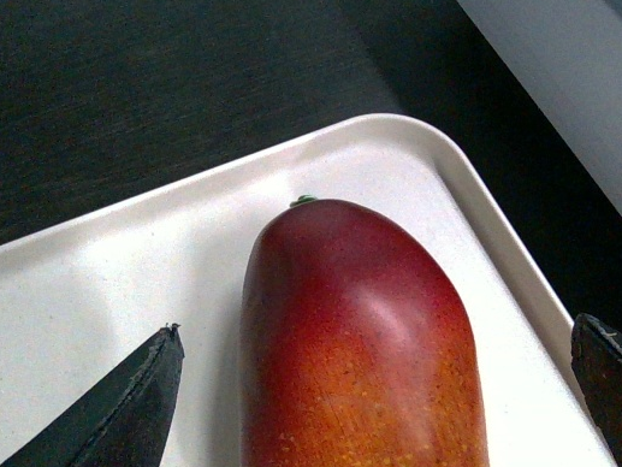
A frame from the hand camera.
[INFO] the surface at (175,116) depth estimate: 209 mm.
[INFO] the mango at (356,356) depth estimate: 106 mm.
[INFO] the surface at (348,400) depth estimate: 102 mm.
[INFO] the surface at (424,340) depth estimate: 108 mm.
[INFO] the surface at (31,301) depth estimate: 175 mm.
[INFO] the surface at (445,40) depth estimate: 219 mm.
